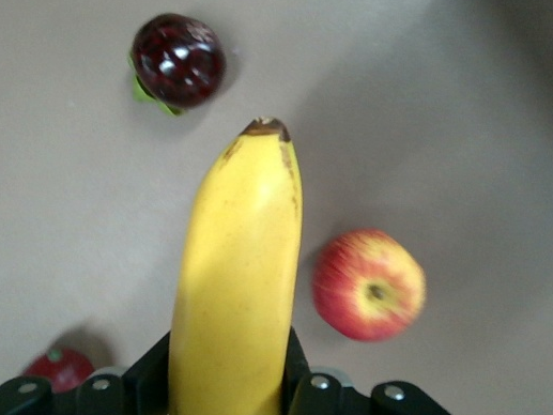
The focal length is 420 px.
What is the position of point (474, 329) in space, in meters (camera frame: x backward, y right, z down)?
(-0.343, 0.160, 0.099)

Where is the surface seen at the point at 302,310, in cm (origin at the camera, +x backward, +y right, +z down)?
(-33.4, 2.0, 8.3)

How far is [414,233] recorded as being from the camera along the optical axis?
32.8 centimetres

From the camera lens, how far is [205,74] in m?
0.26

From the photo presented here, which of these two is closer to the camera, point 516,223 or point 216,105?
point 216,105

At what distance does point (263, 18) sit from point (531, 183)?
0.780ft

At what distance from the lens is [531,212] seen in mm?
330

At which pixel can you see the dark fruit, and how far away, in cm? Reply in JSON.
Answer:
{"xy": [177, 61], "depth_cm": 25.0}

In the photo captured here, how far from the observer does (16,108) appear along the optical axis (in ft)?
0.98

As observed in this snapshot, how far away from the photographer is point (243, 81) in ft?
1.00

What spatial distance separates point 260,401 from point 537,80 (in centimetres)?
31.4

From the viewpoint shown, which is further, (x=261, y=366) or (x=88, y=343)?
(x=88, y=343)

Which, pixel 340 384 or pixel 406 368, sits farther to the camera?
pixel 406 368

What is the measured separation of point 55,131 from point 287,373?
267 millimetres

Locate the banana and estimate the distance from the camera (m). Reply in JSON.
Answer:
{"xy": [232, 296], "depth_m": 0.120}

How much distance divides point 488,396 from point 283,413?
29.5cm

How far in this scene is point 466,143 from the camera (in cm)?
31.9

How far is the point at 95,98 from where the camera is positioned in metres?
0.30

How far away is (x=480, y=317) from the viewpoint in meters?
0.34
